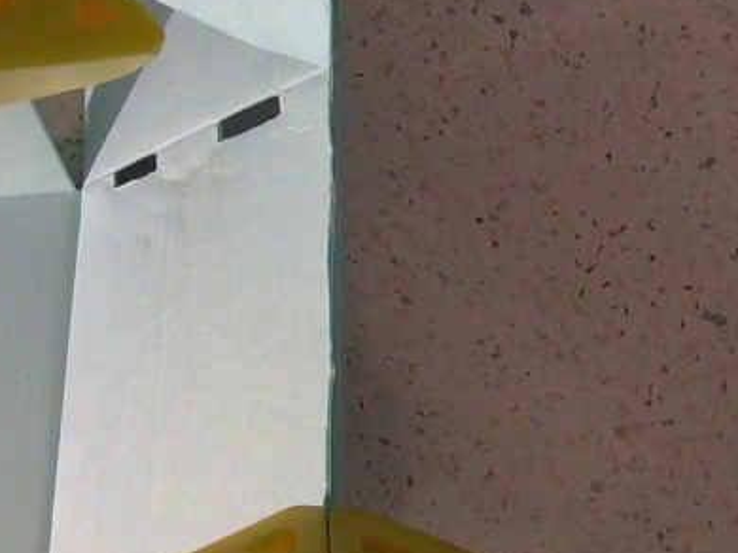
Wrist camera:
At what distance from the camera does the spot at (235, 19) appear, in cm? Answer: 16.5 cm
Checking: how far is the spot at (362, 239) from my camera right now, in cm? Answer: 22.1 cm
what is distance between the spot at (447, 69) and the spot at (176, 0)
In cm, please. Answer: 8.4 cm
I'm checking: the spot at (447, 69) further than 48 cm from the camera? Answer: no
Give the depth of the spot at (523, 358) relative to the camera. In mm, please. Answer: 222 mm
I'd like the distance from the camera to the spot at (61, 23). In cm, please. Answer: 8.5 cm
